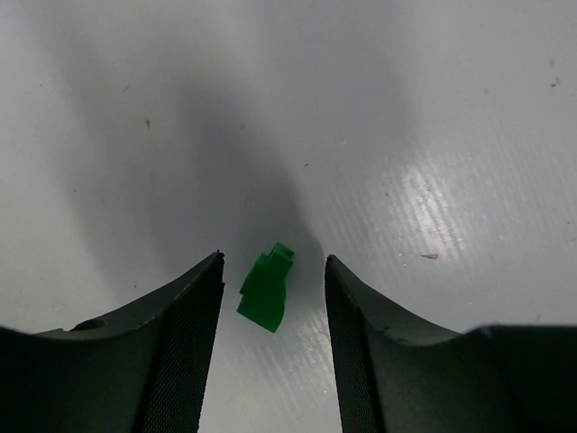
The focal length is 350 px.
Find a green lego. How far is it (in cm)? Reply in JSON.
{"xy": [263, 290], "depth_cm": 14.9}
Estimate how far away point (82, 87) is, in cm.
15.1
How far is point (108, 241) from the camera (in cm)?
16.2
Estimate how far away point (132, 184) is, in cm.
15.7
